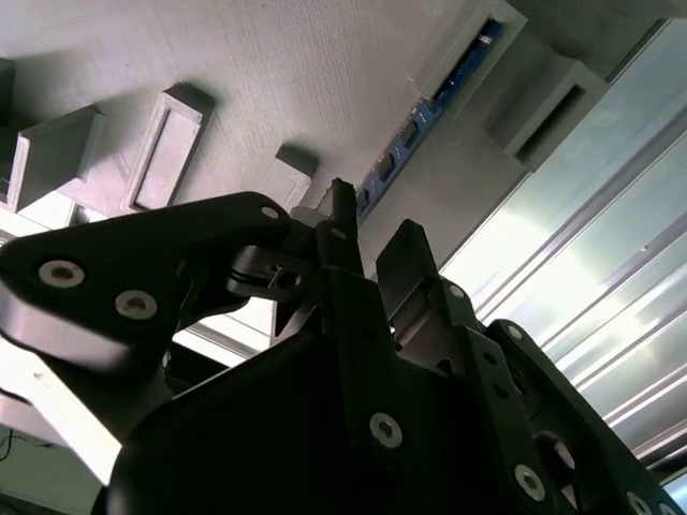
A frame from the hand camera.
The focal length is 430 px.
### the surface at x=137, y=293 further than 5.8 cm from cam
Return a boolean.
True

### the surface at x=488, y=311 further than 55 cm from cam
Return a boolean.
False

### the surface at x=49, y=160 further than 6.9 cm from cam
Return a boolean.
True

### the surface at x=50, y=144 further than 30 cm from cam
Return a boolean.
False

